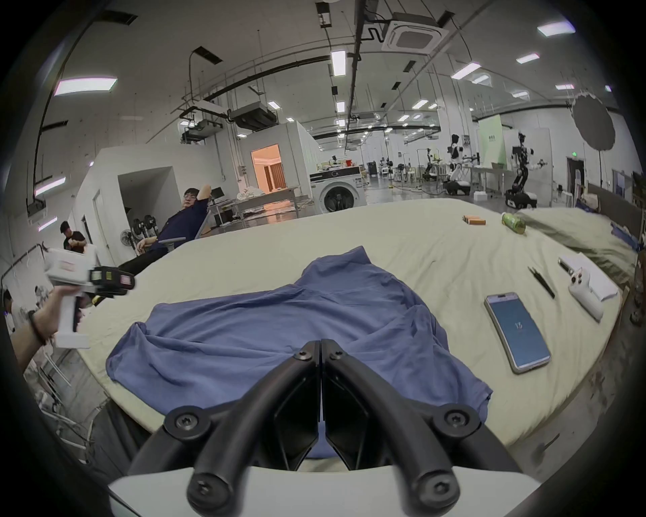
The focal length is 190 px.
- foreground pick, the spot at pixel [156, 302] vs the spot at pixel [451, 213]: the spot at pixel [156, 302]
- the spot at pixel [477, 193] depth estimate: 312.2 centimeters
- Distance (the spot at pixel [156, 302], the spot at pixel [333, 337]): 61.5 centimeters
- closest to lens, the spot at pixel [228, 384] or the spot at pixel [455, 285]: the spot at pixel [228, 384]
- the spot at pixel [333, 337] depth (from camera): 27.3 centimeters
